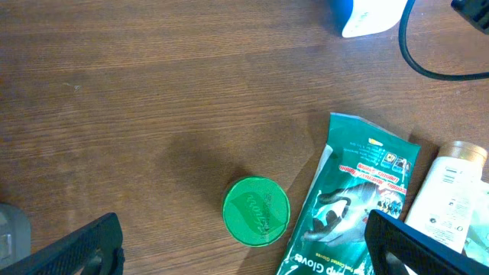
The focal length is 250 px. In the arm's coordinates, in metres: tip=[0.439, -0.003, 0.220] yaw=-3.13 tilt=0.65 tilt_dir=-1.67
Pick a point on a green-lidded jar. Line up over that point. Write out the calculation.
Green-lidded jar: at (255, 203)
Going straight down, the gripper lands at: (231, 201)
Gap right in the picture ≈ 0.024 m
Gap up in the picture ≈ -0.001 m
Picture right, in the arm's axes = (cos(yaw), sin(yaw)) = (cos(-3.13), sin(-3.13)) = (-1.000, -0.012)
Picture up, in the arm's axes = (-sin(yaw), cos(yaw)) = (0.012, -1.000)
Move = gap right × picture right + gap up × picture up = 0.024 × (-1.000, -0.012) + (-0.001) × (0.012, -1.000) = (-0.024, 0.001) m
New position = tip + move = (0.439, -0.003) + (-0.024, 0.001) = (0.415, -0.002) m
Length of the move = √((-0.024)² + 0.001²) = 0.024 m
Lined up already (within 0.02 m)? 0.024 ≥ 0.02, so no
